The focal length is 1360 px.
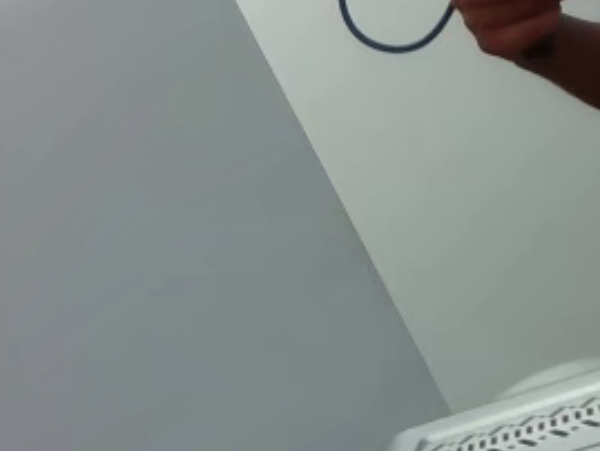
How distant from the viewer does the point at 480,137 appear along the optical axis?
2.36 metres

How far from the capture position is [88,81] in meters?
0.79

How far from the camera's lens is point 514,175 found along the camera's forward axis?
2.34 metres

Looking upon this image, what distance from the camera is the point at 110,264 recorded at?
0.78m

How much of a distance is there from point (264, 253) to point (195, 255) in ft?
0.13

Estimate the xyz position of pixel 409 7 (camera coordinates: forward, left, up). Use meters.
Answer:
(2.457, -0.197, 0.394)

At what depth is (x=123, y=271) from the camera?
779 mm

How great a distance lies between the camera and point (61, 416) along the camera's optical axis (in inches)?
30.48

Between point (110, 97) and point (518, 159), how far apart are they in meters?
1.63

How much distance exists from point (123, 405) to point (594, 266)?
5.385ft

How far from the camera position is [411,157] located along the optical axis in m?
2.38

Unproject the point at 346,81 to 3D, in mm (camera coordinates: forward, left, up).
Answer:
(2425, -84, 258)

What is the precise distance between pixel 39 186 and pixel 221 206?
0.11 metres

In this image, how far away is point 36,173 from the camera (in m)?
0.79

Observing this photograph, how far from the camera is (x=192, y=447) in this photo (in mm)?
764

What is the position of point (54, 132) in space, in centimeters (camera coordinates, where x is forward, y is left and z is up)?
(79.1, 14.3, 5.4)

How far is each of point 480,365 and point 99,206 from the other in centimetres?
159.9

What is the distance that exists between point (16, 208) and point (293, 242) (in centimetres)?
16.4
